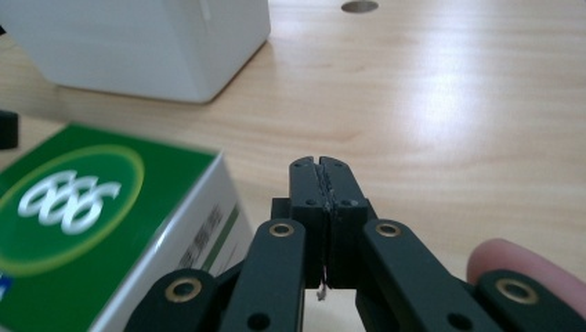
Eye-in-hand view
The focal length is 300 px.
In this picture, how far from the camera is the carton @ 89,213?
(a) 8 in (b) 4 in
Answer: (b) 4 in
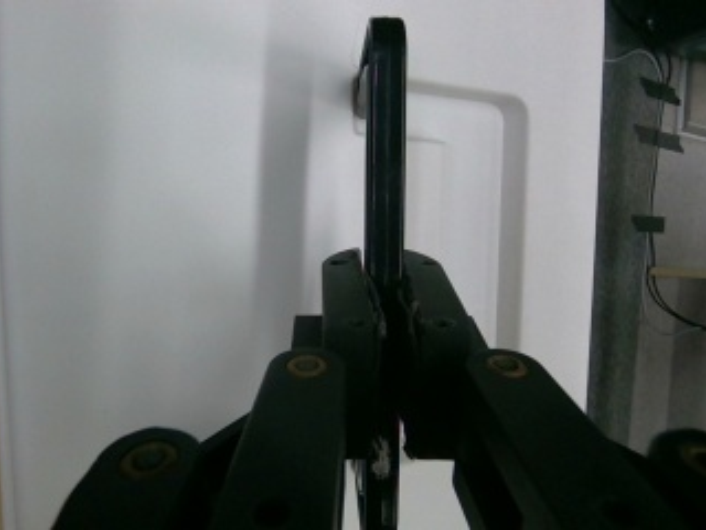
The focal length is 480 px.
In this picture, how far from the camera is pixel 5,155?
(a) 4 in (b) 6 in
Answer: (b) 6 in
